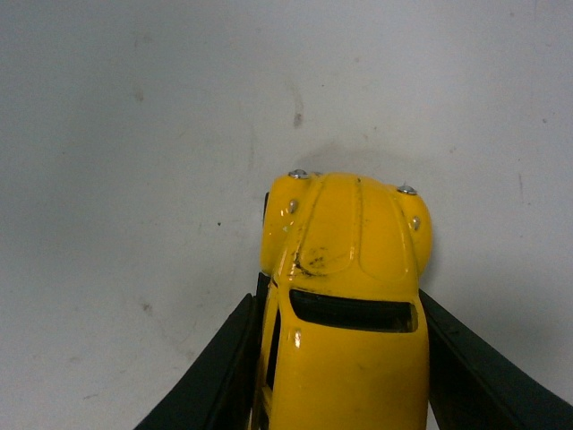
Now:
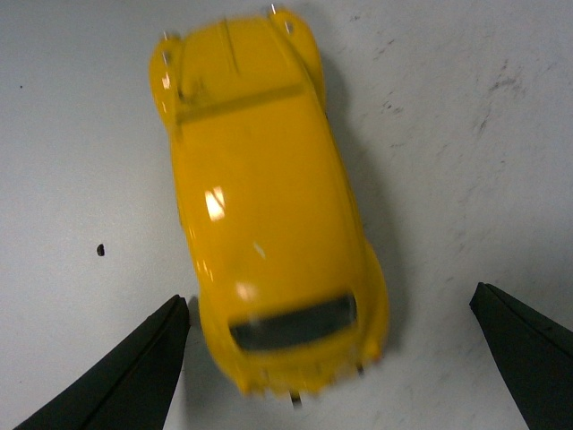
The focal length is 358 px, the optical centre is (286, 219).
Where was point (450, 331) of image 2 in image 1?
out of view
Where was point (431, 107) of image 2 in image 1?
out of view
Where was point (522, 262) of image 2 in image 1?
out of view
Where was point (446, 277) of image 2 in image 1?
out of view
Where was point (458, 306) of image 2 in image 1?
out of view
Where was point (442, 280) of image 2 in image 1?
out of view
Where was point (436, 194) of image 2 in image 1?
out of view
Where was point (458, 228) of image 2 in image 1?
out of view
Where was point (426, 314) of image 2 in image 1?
out of view
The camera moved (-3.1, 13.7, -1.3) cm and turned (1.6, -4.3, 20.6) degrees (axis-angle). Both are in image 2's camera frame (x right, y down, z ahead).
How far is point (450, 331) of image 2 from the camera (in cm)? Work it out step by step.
Same point in image 1: out of view, so can't triangulate
Estimated depth ≈ 10.7 cm
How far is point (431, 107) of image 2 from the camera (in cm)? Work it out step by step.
Same point in image 1: out of view, so can't triangulate
Estimated depth ≈ 11.8 cm
